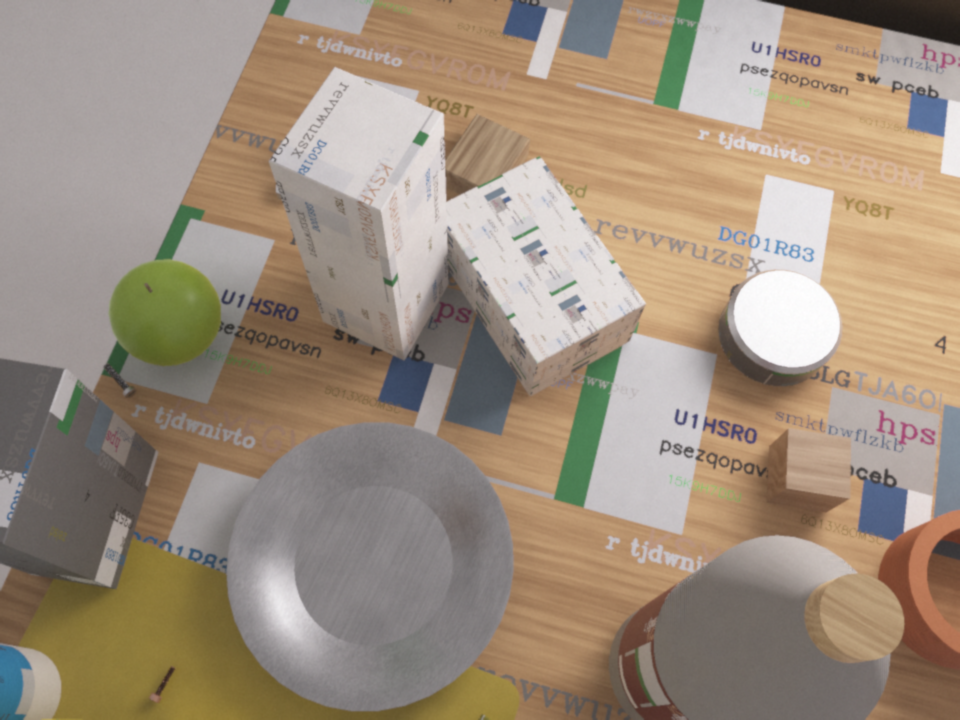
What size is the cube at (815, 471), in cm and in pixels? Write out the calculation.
True size ≈ 5.6 cm
Opposite edges: (768, 464), (850, 476)
Size in pixels = √((850 − 768)² + (476 − 464)²) = 83 px
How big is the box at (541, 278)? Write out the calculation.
True size ≈ 15.3 cm
Opposite edges: (481, 185), (594, 360)
Size in pixels = √((594 − 481)² + (360 − 185)²) = 208 px
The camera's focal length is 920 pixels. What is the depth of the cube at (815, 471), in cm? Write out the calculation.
Depth = focal length × true size ÷ size in pixels = 920 × 5.6 ÷ 83 = 62.1 cm
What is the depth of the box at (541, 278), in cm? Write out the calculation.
Depth = focal length × true size ÷ size in pixels = 920 × 15.3 ÷ 208 = 67.7 cm
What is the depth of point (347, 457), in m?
0.650
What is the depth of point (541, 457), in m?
0.668
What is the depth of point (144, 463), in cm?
64.0
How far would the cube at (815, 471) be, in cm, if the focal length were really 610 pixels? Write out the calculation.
Depth = focal length × true size ÷ size in pixels = 610 × 5.6 ÷ 83 = 41.2 cm
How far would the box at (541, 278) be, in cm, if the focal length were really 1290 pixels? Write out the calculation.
Depth = focal length × true size ÷ size in pixels = 1290 × 15.3 ÷ 208 = 94.9 cm
